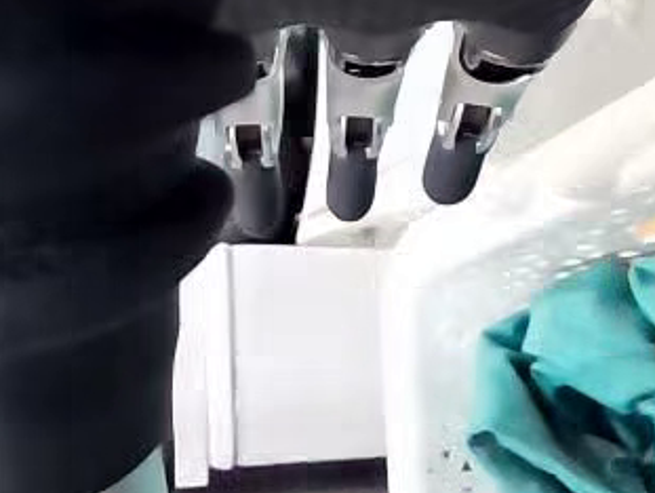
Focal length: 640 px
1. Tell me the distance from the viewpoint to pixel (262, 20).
6.5 centimeters
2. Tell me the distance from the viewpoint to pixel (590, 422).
23.6 centimeters
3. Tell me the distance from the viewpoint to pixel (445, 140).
15.6 centimeters
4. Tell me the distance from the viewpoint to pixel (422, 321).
25.1 centimeters
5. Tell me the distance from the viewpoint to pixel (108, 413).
6.1 centimeters
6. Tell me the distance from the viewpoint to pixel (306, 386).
48.0 centimeters
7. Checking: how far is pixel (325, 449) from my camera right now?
47.7 centimeters
